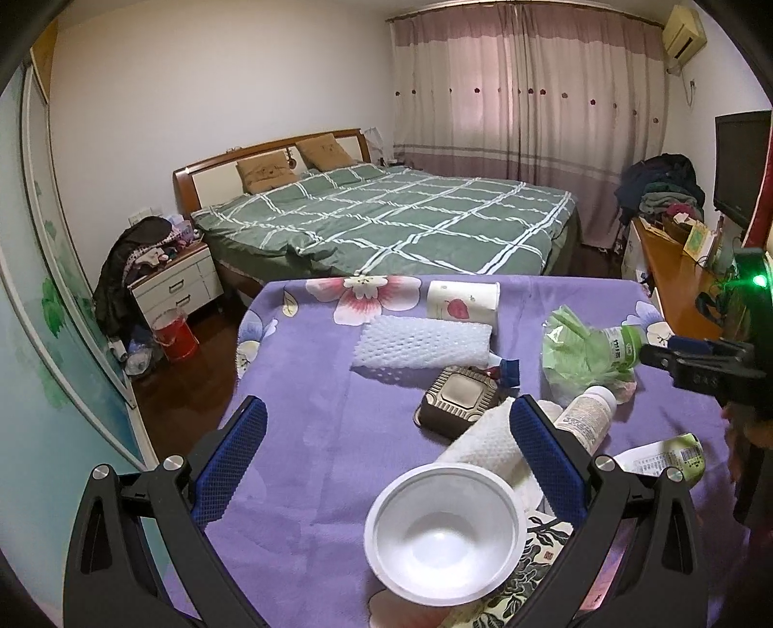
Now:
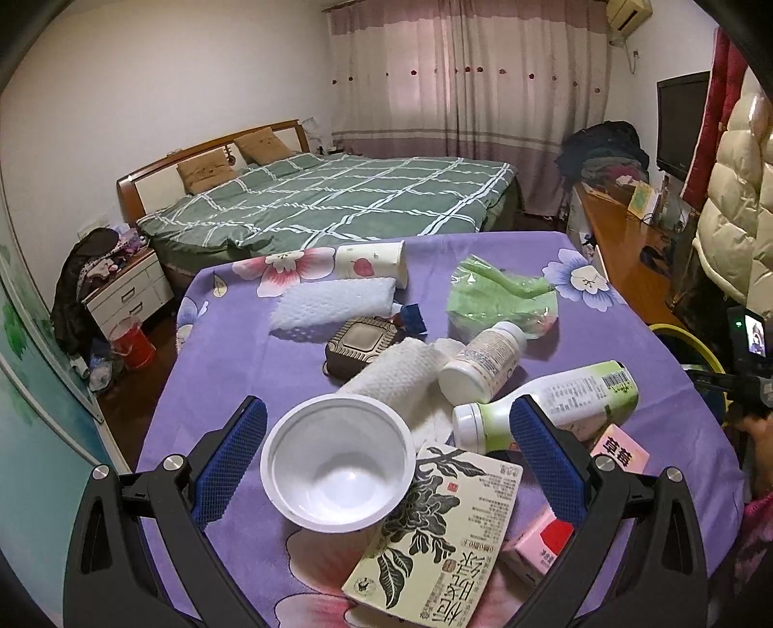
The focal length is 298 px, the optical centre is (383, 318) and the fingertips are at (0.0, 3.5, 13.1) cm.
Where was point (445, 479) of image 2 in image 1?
[542, 548]
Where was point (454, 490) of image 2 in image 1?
[549, 558]
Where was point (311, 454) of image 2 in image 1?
[408, 516]
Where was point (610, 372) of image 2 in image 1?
[687, 446]
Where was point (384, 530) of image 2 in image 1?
[483, 598]
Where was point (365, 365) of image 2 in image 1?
[467, 425]
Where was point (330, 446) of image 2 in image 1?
[427, 506]
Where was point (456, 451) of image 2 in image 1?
[554, 521]
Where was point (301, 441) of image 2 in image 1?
[403, 505]
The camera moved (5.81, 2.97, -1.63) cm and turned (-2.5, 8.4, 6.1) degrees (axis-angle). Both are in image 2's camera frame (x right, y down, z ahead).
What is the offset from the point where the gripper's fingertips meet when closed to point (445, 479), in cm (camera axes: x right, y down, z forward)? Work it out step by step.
Same point in image 1: (542, 548)
Lens distortion: too large to triangulate
Depth ≈ 16.3 cm
Right of the camera ≈ 3.9 cm
Down from the camera ≈ 10.0 cm
From the fingertips = (right, down, depth) − fingertips = (3.9, 10.0, 16.3) − (0.0, 3.5, 13.1) = (3.9, 6.5, 3.2) cm
Is that point where the fingertips would close? no
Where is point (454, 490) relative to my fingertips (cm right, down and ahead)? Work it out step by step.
Same point in image 1: (549, 558)
Lens distortion: too large to triangulate
Depth ≈ 15.7 cm
Right of the camera ≈ 4.4 cm
Down from the camera ≈ 10.6 cm
From the fingertips = (right, down, depth) − fingertips = (4.4, 10.6, 15.7) − (0.0, 3.5, 13.1) = (4.4, 7.1, 2.6) cm
Is that point where the fingertips would close? no
